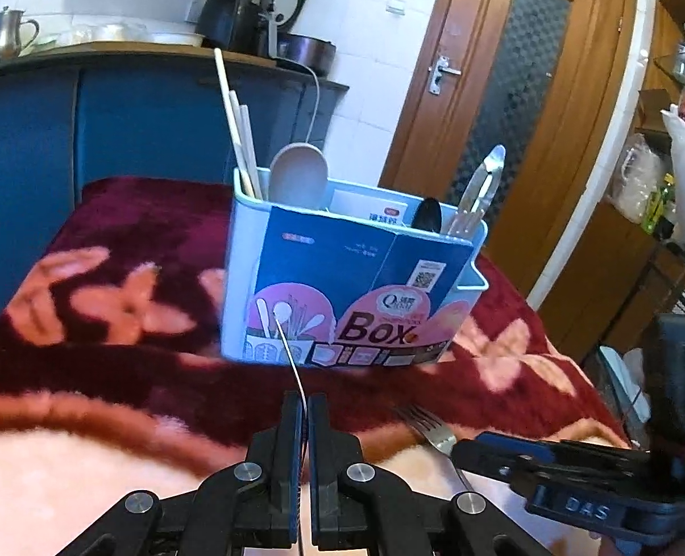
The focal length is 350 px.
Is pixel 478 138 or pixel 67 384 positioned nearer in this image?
pixel 67 384

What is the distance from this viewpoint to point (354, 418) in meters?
0.209

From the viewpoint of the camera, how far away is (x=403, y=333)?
0.777 ft

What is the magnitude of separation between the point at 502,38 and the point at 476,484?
1.584 metres

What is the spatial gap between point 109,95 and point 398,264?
55.1 cm

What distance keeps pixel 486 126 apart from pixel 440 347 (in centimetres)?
135.3

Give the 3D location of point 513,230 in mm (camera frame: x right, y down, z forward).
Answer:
(778, -226, 1455)

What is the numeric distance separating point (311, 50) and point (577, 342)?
1457 millimetres

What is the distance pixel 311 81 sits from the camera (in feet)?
3.563

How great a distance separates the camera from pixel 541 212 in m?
1.378

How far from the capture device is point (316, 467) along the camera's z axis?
0.079 m

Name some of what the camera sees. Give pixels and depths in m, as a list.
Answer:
- box [344,286]: 0.197 m
- fork [294,360]: 0.232 m
- pale spoon [299,172]: 0.158 m

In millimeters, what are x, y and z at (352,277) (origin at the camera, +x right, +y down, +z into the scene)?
(5, 0, 194)

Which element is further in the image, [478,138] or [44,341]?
[478,138]

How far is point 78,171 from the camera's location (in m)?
0.433

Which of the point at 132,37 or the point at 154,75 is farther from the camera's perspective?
the point at 132,37

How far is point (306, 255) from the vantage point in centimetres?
18.2

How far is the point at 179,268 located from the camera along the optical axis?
28.4 cm
